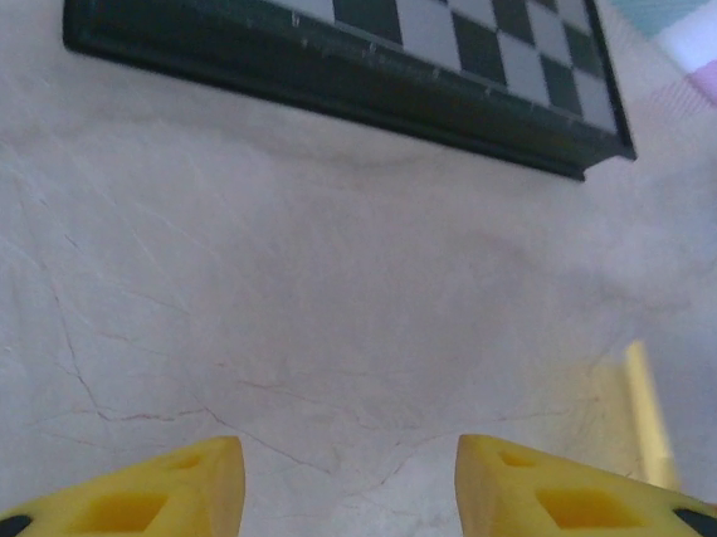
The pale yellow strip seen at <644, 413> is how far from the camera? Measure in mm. Roughly 358 millimeters from the viewpoint.
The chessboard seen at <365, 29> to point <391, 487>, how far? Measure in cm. Roughly 20.6 centimeters.
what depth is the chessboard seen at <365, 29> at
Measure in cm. The depth is 22.5 centimeters.
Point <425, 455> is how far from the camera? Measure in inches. About 9.2 inches.
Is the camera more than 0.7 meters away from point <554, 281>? no
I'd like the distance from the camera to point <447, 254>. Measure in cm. Its depth is about 27.8 centimeters.
